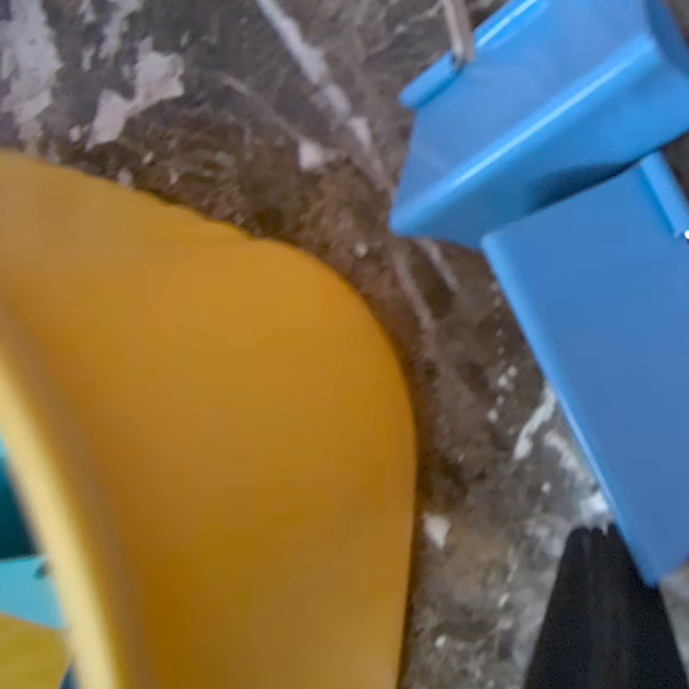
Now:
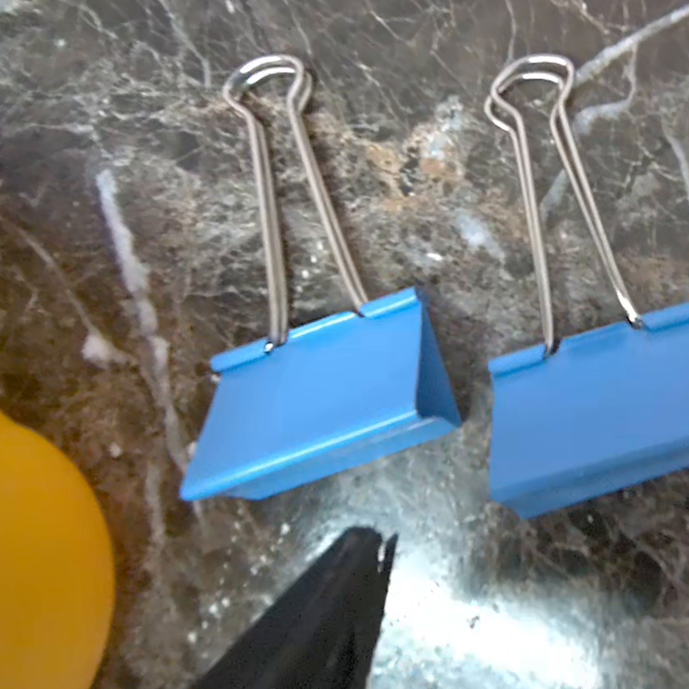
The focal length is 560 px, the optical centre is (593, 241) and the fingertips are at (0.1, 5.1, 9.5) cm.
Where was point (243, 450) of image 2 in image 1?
[457, 151]
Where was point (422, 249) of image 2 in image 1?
out of view
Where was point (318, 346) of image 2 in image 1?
[512, 45]
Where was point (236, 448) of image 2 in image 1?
[449, 153]
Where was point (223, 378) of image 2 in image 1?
[419, 115]
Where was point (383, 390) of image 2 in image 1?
[604, 42]
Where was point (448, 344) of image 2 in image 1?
out of view
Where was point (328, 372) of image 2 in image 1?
[532, 61]
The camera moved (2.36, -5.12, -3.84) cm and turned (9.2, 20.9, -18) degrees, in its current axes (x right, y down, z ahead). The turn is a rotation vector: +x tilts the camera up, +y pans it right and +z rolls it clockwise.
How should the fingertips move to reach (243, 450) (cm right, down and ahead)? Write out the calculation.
In image 1: (457, 151)
Lens distortion: small
Corrected for the turn = (457, 151) rotated by (-9.2, -20.9, 18) degrees = (245, 156)
Disparity in y = 156 - 450 = -294 px
Pixels from centre = 156 - 241 = -85 px
Depth = (focal length × move down - pixels from centre × move ahead) / disparity = (560 × (-5.12) - (-85) × (-3.84)) / (-294) = (-2867.2 - 326.4) / (-294) = -3193.6 / (-294) = 10.9 cm
Right of the camera ≈ -6.8 cm
Down from the camera ≈ 3.8 cm
From the fingertips = (right, down, depth) - fingertips = (-6.8, 3.8, 10.9) - (0.1, 5.1, 9.5) = (-6.9, -1.3, 1.4) cm
Between the fingers? no
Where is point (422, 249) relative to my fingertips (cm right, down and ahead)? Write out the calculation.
In image 1: out of view, so can't triangulate
Depth by eye ≈ 13.9 cm
Right of the camera = (x - centre x) × depth / focal length = (422 - 593) × 13.9 / 560 = -4.2 cm
Down from the camera = (y - centre y) × depth / focal length = (249 - 241) × 13.9 / 560 = 0.2 cm
From the fingertips = (right, down, depth) - fingertips = (-4.2, 0.2, 13.9) - (0.1, 5.1, 9.5) = (-4.3, -4.9, 4.4) cm
Between the fingers? no
